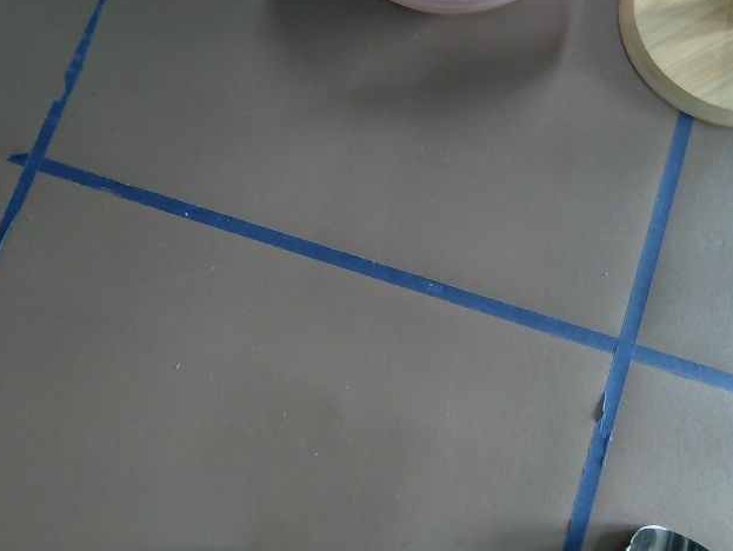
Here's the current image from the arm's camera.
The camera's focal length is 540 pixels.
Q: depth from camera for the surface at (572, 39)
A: Approximately 358 millimetres.
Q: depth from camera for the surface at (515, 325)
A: Approximately 332 millimetres.
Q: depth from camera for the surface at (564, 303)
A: Approximately 332 millimetres.
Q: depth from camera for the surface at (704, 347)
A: Approximately 325 millimetres.
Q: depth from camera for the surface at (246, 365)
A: Approximately 335 millimetres.
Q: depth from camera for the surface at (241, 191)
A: Approximately 352 millimetres.
